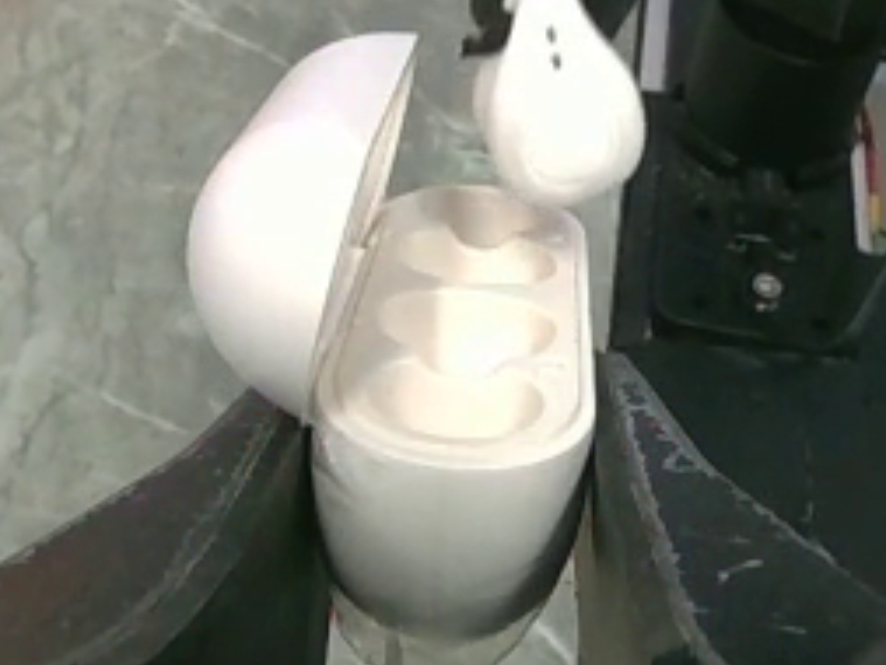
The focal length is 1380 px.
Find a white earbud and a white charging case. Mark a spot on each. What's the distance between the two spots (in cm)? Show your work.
White earbud: pixel (551, 99), depth ≈ 13.3 cm
White charging case: pixel (421, 327), depth ≈ 12.3 cm
Gap in the image plane ≈ 2.4 cm
Depth gap = 13.3 - 12.3 = 1.0 cm
Straight-line distance = √(gap in the image plane² + depth gap²) = √(2.4² + 1.0²) = 2.6 cm
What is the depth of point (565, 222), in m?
0.142
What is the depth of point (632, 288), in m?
0.456
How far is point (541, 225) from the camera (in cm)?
14.0
